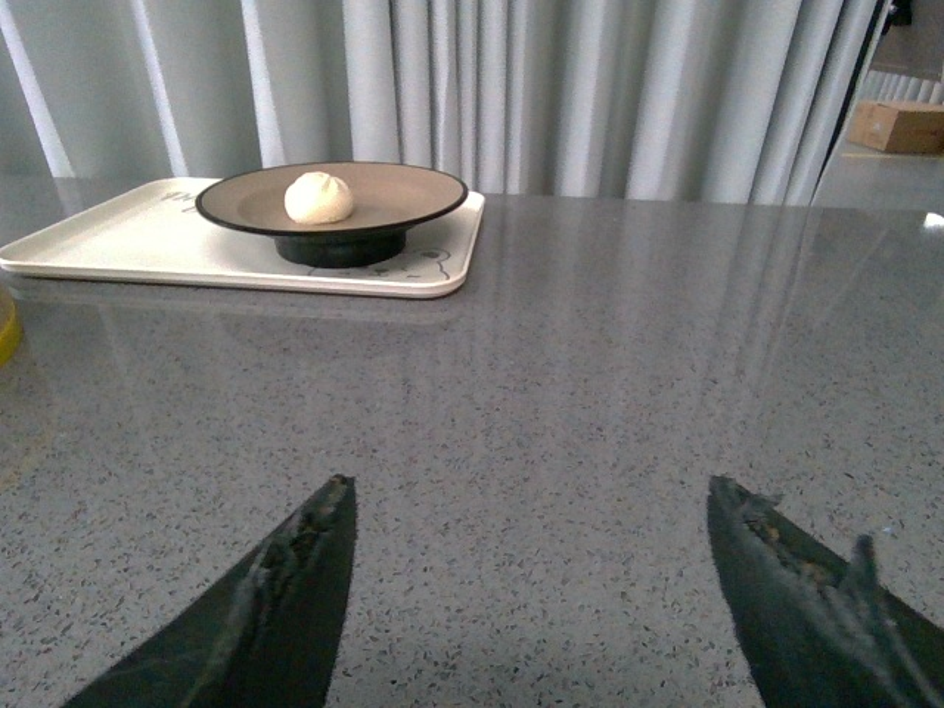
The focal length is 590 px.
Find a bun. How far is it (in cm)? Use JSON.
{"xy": [320, 196], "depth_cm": 49.6}
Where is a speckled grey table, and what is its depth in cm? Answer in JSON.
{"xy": [590, 370], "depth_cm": 35.8}
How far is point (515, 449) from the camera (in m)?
0.291
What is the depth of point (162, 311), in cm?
41.8
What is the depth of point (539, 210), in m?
0.653
